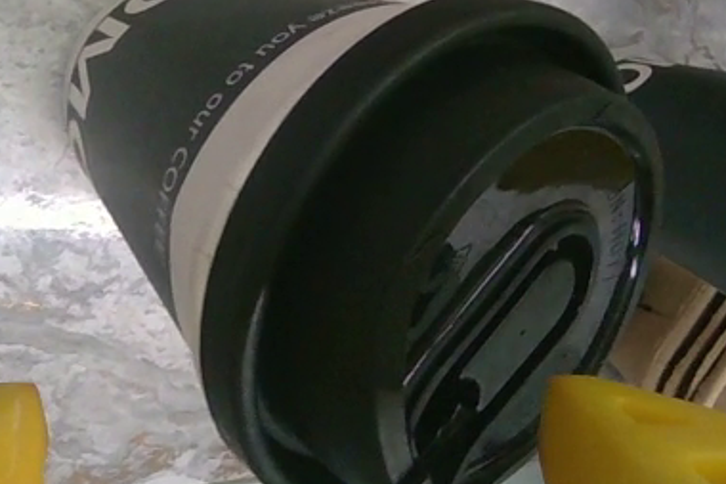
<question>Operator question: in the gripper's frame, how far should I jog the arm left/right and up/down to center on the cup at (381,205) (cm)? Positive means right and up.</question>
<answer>[1.1, 2.5]</answer>
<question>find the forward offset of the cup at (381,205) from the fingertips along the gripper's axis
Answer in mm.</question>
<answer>11</answer>
